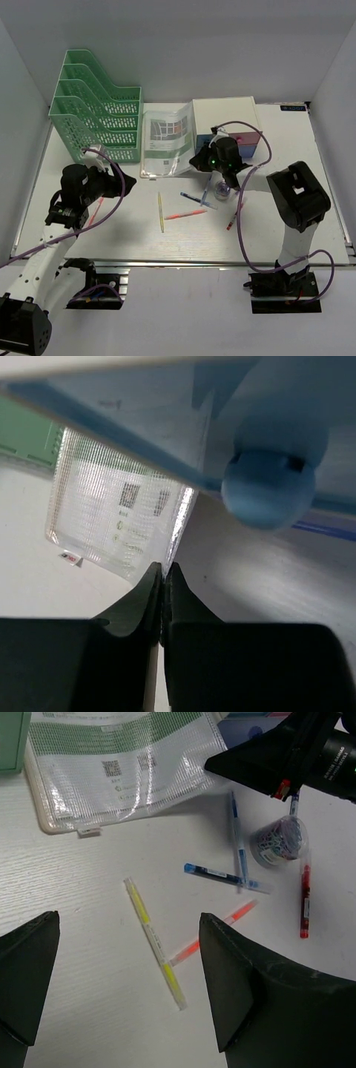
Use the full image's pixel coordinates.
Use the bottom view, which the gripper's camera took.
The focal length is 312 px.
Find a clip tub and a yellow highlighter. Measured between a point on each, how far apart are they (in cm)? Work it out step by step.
Clip tub: at (278, 839), depth ~ 40.4 cm
Yellow highlighter: at (152, 941), depth ~ 33.5 cm
Offset in the image plane ~ 20.6 cm
Depth offset = 40.4 - 33.5 = 6.9 cm
Total distance = sqrt(offset in the image plane**2 + depth offset**2) = sqrt(20.6**2 + 6.9**2) = 21.7 cm
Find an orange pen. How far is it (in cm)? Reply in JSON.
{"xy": [189, 950], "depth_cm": 35.7}
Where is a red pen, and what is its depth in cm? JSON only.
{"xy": [305, 900], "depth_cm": 45.3}
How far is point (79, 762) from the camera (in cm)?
35.2
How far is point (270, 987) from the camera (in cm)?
6.8
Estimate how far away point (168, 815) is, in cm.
38.9
